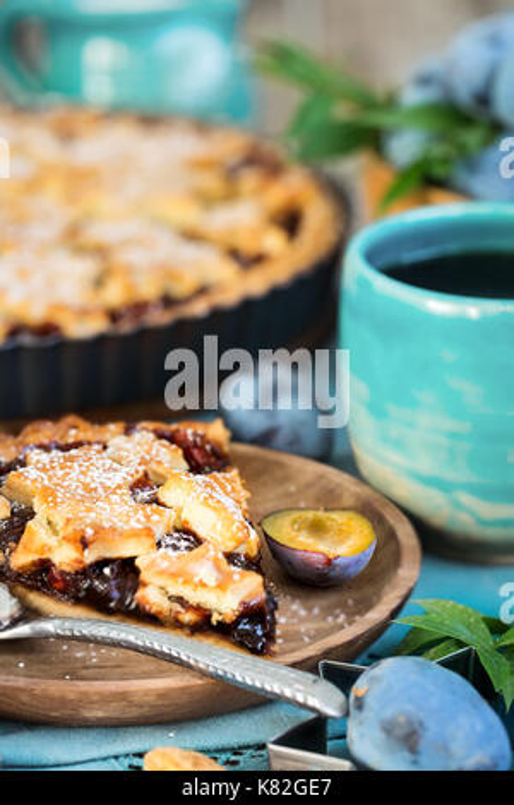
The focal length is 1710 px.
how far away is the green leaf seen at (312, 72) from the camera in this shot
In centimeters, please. Around 67.1 cm.
